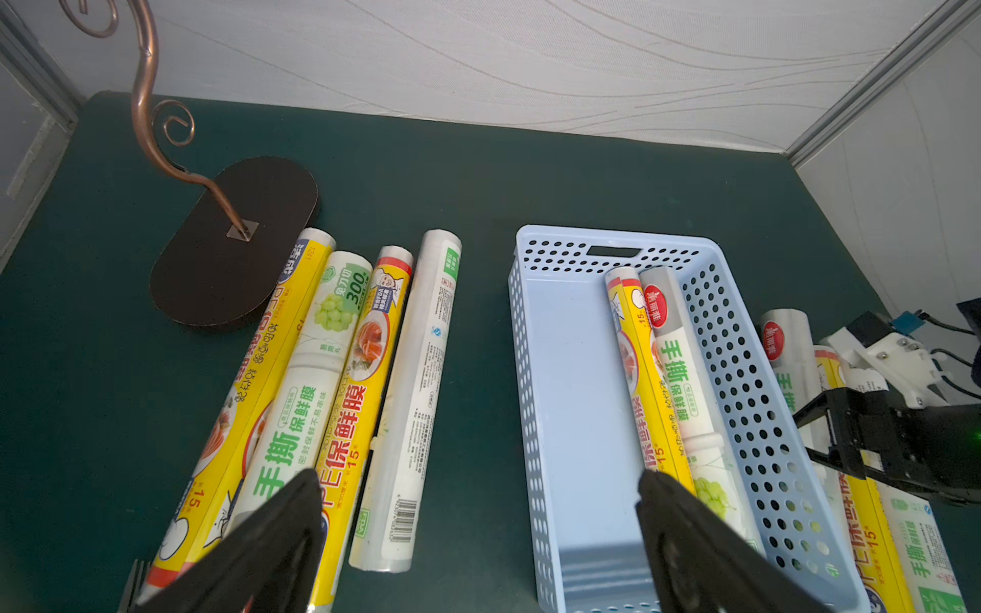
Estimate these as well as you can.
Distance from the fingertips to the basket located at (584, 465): 11.8 inches.
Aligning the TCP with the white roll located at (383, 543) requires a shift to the left.
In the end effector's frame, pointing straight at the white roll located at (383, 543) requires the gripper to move down.
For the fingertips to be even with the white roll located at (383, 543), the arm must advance 3.6 inches.
